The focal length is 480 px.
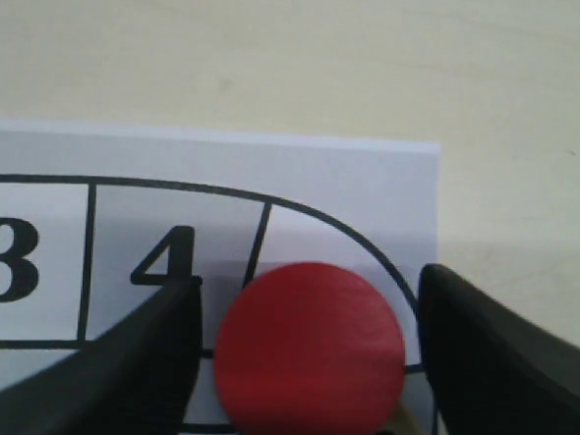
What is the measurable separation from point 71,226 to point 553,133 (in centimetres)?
14.8

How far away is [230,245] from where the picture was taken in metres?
0.14

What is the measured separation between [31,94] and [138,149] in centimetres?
3.6

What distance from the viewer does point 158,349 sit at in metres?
0.09

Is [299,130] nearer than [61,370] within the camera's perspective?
No

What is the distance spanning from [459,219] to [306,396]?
83 mm

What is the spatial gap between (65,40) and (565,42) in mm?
157

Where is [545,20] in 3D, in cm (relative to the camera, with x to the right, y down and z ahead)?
(8.2, -6.4, 15.5)

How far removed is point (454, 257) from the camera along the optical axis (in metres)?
0.15

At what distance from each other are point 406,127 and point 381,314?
78 millimetres

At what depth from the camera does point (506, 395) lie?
0.08 meters

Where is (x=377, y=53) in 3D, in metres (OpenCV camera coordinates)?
(0.027, -0.052, 0.151)

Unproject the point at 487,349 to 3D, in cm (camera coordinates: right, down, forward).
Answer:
(3.3, 2.2, 8.4)

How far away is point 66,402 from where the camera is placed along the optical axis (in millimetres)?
63

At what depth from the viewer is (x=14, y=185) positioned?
141mm

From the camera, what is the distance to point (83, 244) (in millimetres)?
140

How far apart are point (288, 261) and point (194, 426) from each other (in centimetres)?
5.2

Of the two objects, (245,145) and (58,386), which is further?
(245,145)

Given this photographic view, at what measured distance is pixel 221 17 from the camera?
0.15 m

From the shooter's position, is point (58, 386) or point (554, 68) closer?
point (58, 386)

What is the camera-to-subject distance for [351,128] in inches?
5.83
